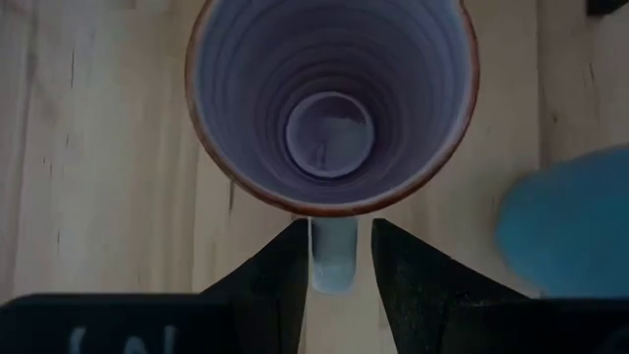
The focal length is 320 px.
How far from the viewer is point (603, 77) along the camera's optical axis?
18.7 cm

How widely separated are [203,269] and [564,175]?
0.620 feet

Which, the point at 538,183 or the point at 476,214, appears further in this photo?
the point at 476,214

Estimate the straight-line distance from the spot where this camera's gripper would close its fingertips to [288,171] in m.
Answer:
0.032

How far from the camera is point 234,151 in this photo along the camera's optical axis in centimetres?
8.5

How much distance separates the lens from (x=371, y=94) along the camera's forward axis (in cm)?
11.9

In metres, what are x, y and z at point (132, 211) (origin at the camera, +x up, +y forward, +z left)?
(-0.019, 0.190, 0.111)

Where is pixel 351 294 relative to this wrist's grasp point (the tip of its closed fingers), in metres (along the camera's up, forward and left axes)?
(-0.046, 0.069, -0.009)

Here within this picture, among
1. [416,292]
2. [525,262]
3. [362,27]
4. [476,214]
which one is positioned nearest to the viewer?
[416,292]

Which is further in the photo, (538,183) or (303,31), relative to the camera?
(538,183)

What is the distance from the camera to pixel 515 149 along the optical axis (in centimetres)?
18.7

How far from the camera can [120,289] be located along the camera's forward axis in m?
0.182

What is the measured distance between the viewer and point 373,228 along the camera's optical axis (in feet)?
0.337

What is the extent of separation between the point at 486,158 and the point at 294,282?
159mm

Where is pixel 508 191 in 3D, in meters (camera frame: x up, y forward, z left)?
(-0.007, 0.185, -0.112)

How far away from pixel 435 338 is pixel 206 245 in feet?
0.494

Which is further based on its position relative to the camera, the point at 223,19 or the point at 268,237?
the point at 268,237

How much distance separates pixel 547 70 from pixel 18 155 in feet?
1.080

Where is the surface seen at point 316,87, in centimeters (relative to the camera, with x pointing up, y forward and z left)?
(3.6, 12.3, 0.0)

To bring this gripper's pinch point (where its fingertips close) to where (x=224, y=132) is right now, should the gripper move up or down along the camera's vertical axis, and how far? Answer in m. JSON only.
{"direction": "up", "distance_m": 0.032}

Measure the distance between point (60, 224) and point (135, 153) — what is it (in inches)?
2.42

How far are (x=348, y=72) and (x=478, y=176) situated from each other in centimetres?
11.6

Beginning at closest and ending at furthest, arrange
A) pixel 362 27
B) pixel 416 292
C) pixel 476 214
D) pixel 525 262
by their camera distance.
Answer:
pixel 416 292 → pixel 362 27 → pixel 525 262 → pixel 476 214

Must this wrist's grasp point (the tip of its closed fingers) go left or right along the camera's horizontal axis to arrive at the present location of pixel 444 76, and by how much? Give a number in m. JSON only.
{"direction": "right", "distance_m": 0.025}

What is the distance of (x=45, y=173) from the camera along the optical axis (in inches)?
7.67

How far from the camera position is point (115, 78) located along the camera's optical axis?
7.77 inches

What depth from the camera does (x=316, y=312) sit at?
0.585 ft
